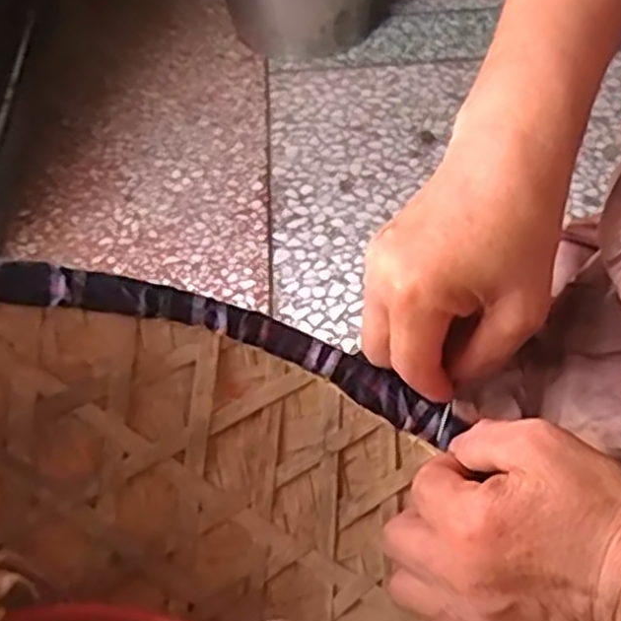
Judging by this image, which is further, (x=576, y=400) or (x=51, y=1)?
(x=51, y=1)

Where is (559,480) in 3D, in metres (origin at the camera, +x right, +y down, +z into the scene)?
(0.094, 0.064, 0.271)

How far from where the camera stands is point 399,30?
4.360ft

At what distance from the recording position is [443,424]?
35.4 centimetres

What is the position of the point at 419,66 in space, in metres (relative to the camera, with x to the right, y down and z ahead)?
(0.181, -0.387, 1.259)

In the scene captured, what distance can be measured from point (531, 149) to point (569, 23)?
5.7 cm

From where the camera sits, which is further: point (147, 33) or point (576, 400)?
point (147, 33)

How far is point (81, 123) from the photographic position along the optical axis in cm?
122.0

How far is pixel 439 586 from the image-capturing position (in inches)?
11.42

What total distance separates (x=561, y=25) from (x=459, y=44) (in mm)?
1046

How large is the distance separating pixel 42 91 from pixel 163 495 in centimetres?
112.4

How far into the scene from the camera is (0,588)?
10.83 inches

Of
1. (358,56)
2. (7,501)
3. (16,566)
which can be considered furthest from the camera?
(358,56)

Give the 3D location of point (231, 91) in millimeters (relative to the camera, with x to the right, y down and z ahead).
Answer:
(-115, -333, 1249)

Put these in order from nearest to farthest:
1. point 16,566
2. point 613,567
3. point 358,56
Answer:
point 613,567 < point 16,566 < point 358,56

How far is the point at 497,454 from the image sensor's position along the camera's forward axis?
0.977 ft

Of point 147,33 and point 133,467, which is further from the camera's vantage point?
point 147,33

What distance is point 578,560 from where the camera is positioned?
263 mm

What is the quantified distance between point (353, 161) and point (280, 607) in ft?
2.828

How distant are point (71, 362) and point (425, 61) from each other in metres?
1.062

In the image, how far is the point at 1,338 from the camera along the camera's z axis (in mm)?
330

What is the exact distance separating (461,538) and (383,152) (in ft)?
2.996

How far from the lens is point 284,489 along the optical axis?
0.351m
